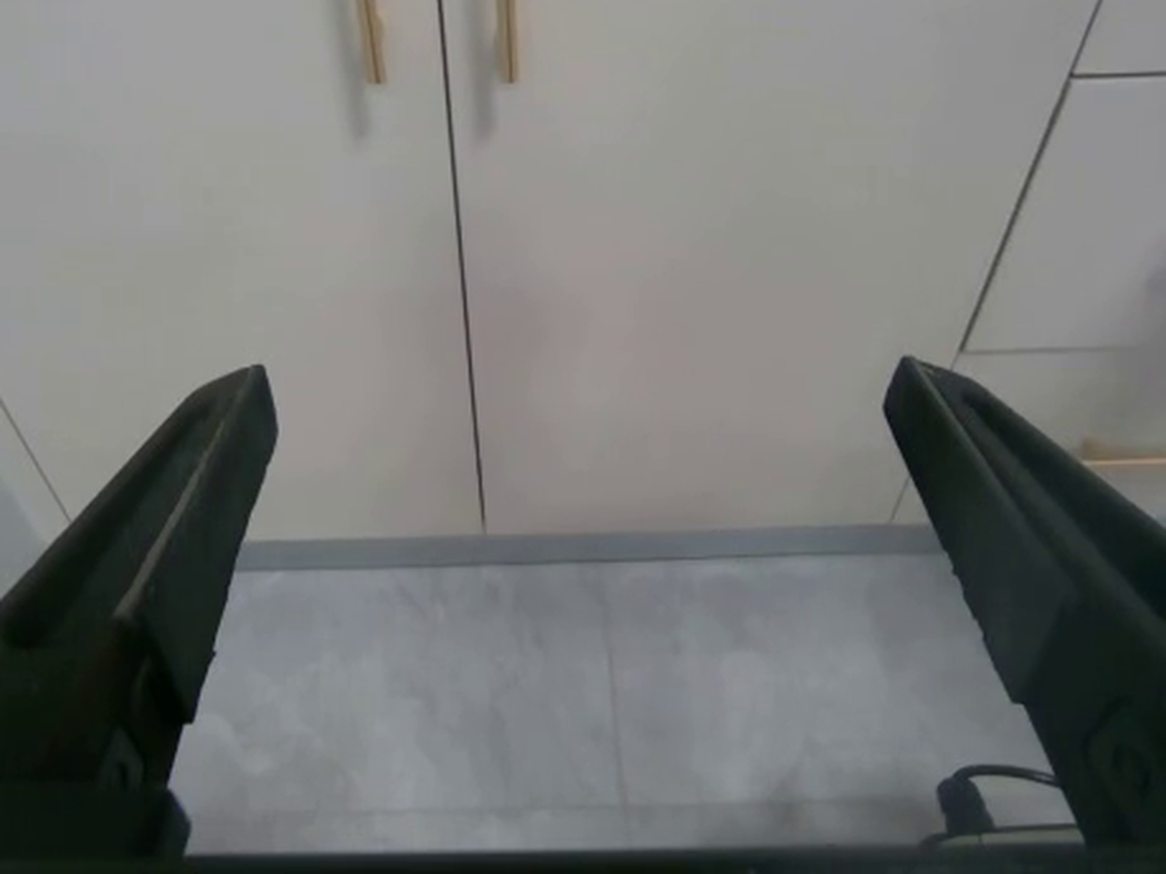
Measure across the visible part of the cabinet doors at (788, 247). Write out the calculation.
True size ≈ 41.1 cm
Endpoints: (467, 247), (994, 247)
Size in the image = 994 - 467 = 527 px
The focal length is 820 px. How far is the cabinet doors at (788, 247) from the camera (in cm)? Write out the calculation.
Distance = focal length * true size / size in the image = 820 * 41.1 / 527 = 64.0 cm
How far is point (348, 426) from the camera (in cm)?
73.5
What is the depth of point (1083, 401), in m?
0.752
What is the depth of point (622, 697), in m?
0.840
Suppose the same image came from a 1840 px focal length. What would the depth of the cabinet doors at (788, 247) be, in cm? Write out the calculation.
Distance = focal length * true size / size in the image = 1840 * 41.1 / 527 = 143.5 cm
